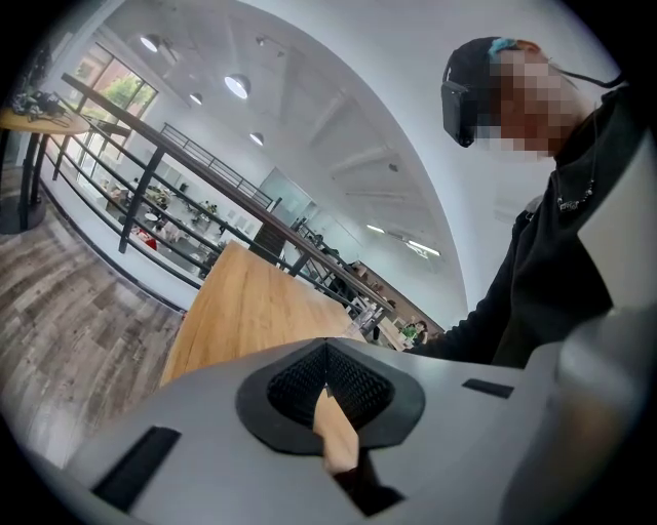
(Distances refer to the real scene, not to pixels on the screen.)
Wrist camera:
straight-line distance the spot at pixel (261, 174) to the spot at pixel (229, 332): 573.8 centimeters.
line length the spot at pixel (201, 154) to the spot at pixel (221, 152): 69.5 centimeters.
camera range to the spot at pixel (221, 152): 375.8 centimeters.
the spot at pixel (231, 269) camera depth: 58.4 centimeters.
